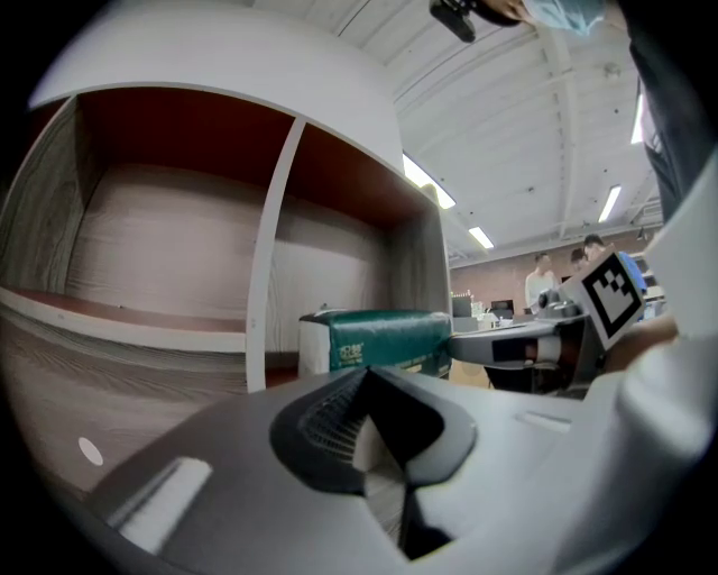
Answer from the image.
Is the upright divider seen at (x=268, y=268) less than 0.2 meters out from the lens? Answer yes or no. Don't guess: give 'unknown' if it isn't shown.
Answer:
yes
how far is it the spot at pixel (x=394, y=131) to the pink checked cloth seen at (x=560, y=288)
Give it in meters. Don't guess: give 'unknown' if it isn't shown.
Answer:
unknown
